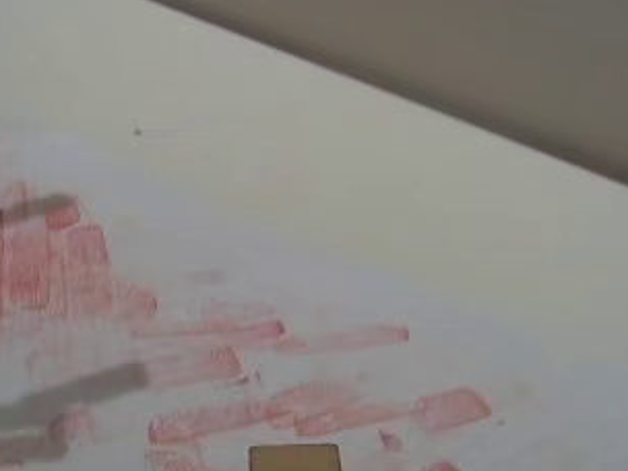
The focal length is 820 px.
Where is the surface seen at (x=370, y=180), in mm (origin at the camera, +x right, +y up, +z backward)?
(21, 20, -313)

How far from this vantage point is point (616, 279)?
0.282 meters

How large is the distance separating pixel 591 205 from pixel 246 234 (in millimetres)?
129

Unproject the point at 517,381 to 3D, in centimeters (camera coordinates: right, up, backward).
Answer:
(6.1, -4.4, -24.6)

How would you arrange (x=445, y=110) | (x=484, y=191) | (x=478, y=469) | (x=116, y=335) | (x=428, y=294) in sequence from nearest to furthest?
(x=478, y=469) < (x=116, y=335) < (x=428, y=294) < (x=484, y=191) < (x=445, y=110)

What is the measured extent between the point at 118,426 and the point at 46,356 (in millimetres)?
35

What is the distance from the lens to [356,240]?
0.944ft

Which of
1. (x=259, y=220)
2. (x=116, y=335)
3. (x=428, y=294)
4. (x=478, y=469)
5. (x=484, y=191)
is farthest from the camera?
(x=484, y=191)

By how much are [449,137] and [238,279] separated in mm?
118

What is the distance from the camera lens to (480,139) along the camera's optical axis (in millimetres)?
337

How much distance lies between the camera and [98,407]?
224mm

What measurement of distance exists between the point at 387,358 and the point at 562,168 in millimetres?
124

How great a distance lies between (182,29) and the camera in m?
0.389

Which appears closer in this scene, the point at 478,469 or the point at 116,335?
the point at 478,469

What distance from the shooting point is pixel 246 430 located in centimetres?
22.2

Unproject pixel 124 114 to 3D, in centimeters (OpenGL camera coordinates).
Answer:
(-7.7, 4.9, -33.6)

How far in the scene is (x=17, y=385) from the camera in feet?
0.745

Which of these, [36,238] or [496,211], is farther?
[496,211]

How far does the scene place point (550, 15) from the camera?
312 mm

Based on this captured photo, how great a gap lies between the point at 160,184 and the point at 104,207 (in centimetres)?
2.4

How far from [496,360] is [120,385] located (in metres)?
0.114

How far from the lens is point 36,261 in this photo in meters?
0.267

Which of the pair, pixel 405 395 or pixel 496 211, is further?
pixel 496 211
